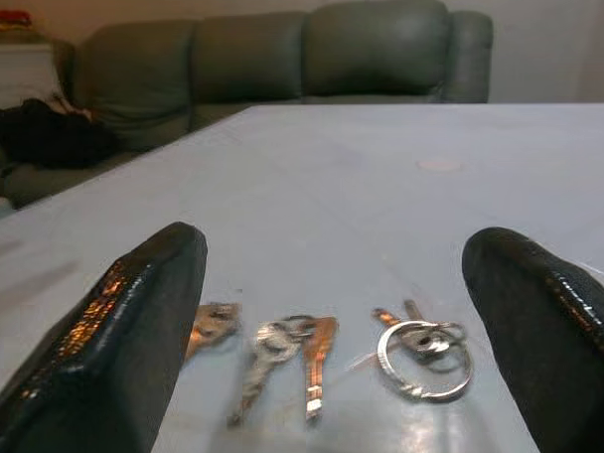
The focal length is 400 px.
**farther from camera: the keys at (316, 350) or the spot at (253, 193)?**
The more distant is the spot at (253, 193).

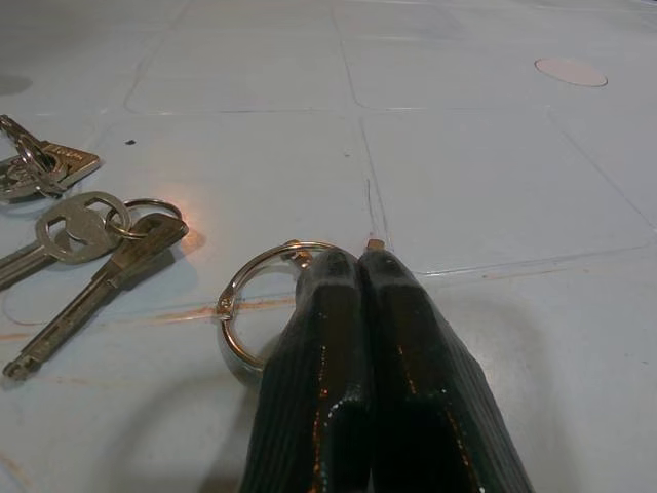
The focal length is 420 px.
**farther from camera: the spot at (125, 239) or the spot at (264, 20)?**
The more distant is the spot at (264, 20).

